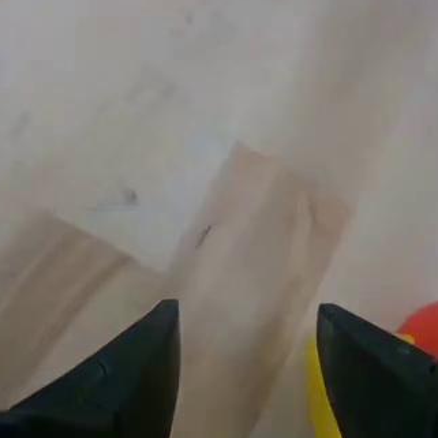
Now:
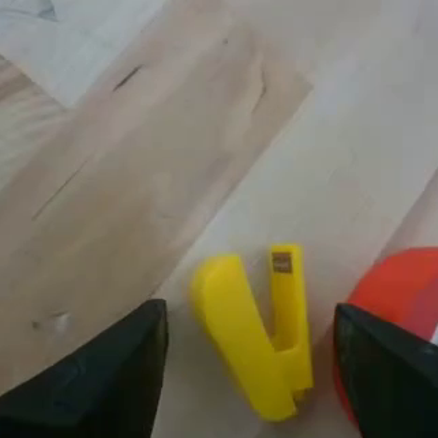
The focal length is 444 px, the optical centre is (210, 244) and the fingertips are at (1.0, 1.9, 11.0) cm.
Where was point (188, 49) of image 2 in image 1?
[247, 203]
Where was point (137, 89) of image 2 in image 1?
[212, 245]
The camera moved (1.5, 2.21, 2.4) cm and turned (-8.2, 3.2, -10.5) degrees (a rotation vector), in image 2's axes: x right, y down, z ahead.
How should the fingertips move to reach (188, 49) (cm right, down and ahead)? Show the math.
In image 1: (247, 203)
Lens distortion: small
With the camera's turn undone = (247, 203) rotated by (8.2, -3.2, 10.5) degrees = (236, 144)
Parallax in y = 144 - 49 = 95 px
Pixels from centre = 144 - 244 = -100 px
Depth = (focal length · move down - pixels from centre · move ahead) / parallax = (444 · 2.21 - (-100) · 2.4) / 95 = (981.24 - (-240)) / 95 = 1221.24 / 95 = 12.9 cm
Right of the camera = (x - centre x) · depth / focal length = (188 - 210) · 12.9 / 444 = -0.6 cm
Down from the camera = (y - centre y) · depth / focal length = (49 - 244) · 12.9 / 444 = -5.7 cm
From the fingertips = (right, down, depth) - fingertips = (-0.6, -5.7, 12.9) - (1.0, 1.9, 11.0) = (-1.6, -7.6, 1.9) cm
Would the fingertips close on that exact spot? no
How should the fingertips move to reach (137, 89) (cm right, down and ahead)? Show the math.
In image 1: (212, 245)
Lens distortion: small
With the camera's turn undone = (212, 245) rotated by (8.2, -3.2, 10.5) degrees = (193, 179)
Parallax in y = 179 - 89 = 90 px
Pixels from centre = 179 - 244 = -65 px
Depth = (focal length · move down - pixels from centre · move ahead) / parallax = (444 · 2.21 - (-65) · 2.4) / 90 = (981.24 - (-156)) / 90 = 1137.24 / 90 = 12.6 cm
Right of the camera = (x - centre x) · depth / focal length = (137 - 210) · 12.6 / 444 = -2.1 cm
Down from the camera = (y - centre y) · depth / focal length = (89 - 244) · 12.6 / 444 = -4.4 cm
From the fingertips = (right, down, depth) - fingertips = (-2.1, -4.4, 12.6) - (1.0, 1.9, 11.0) = (-3.1, -6.3, 1.6) cm
Would the fingertips close on that exact spot? no
